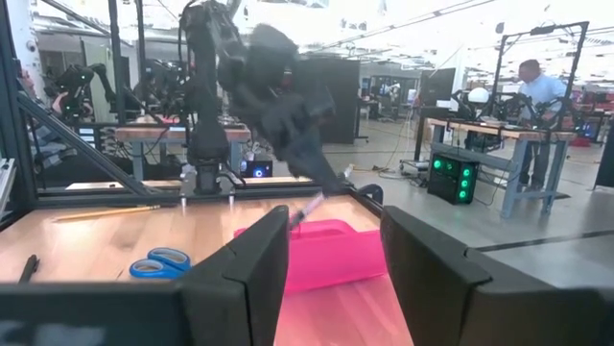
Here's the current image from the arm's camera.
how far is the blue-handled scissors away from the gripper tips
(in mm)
411 mm
